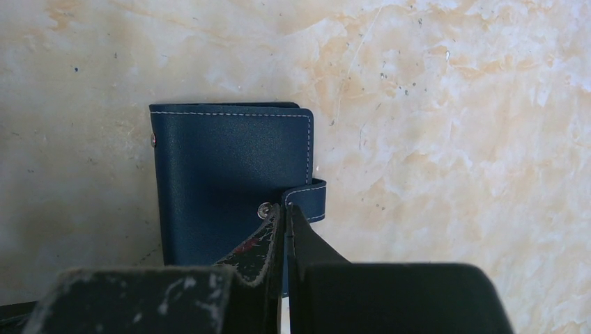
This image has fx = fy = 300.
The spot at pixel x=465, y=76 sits 20.3cm from the camera.
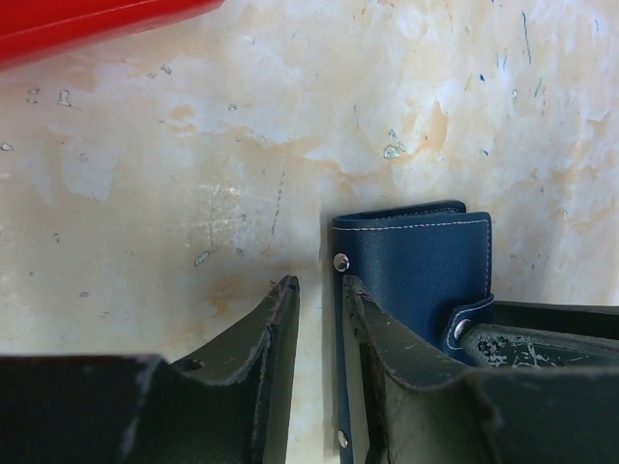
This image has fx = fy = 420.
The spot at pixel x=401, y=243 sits 16.1cm from the camera.
